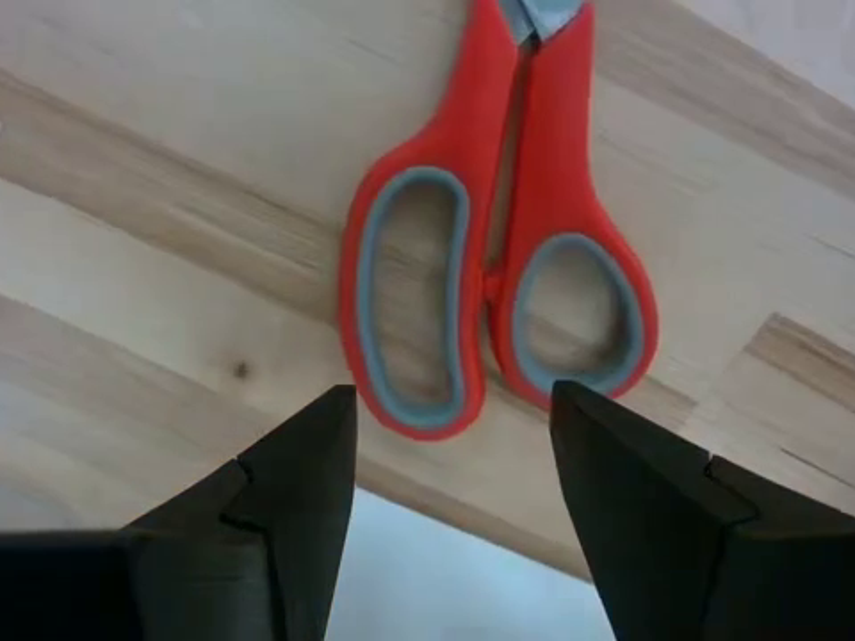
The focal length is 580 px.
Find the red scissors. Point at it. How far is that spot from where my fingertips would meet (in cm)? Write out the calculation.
Where the fingertips would meet: at (466, 416), depth ≈ 10.9 cm
Red scissors: at (451, 157), depth ≈ 12.5 cm
Ahead = object depth - fingertip depth = 12.5 - 10.9 = 1.6 cm
Right of the fingertips ≈ -0.2 cm
Down from the fingertips ≈ -5.3 cm
Total distance = sqrt(ahead^2 + right^2 + down^2) = sqrt(1.6^2 + (-0.2)^2 + (-5.3)^2) = 5.5 cm
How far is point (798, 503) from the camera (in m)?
0.062
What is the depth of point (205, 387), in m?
0.158
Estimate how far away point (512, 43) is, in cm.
11.6
